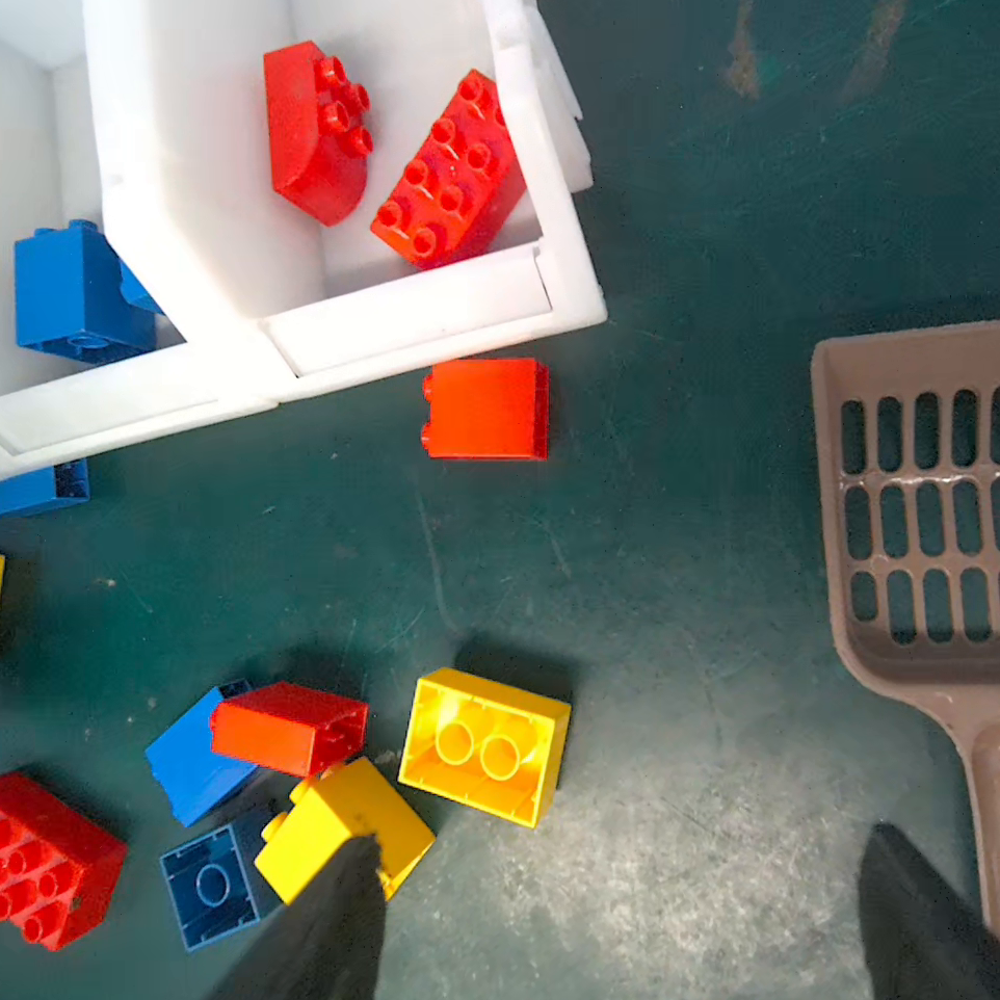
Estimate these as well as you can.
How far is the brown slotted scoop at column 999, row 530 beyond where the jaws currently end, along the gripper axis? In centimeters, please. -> 12.3 cm
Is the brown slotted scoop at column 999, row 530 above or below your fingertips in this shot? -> Above
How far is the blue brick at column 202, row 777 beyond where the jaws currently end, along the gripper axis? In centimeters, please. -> 12.1 cm
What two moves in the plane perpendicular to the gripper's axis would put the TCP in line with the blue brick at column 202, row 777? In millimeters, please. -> Left by 143 mm, down by 119 mm
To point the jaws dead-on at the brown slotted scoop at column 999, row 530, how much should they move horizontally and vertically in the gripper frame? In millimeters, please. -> Right by 124 mm, down by 24 mm
